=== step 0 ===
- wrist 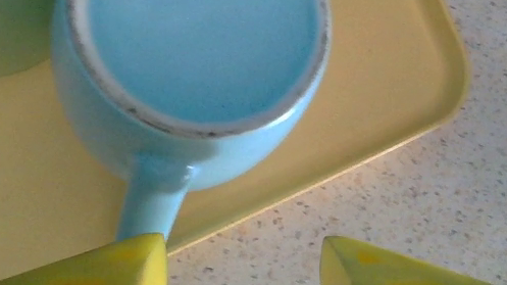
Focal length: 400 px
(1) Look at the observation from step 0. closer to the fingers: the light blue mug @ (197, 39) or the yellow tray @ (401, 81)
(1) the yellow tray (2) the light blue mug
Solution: 2
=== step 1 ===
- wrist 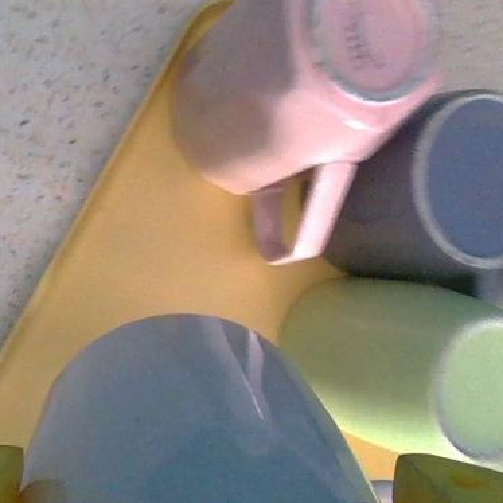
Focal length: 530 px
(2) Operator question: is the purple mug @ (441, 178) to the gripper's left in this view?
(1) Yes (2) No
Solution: 2
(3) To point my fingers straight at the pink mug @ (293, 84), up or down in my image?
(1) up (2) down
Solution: 1
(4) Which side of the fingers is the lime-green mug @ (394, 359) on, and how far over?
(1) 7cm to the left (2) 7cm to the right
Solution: 2
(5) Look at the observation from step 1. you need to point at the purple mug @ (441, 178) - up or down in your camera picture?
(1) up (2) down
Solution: 1
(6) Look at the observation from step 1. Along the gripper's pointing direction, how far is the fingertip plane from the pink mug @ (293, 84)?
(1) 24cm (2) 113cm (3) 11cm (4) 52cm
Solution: 3
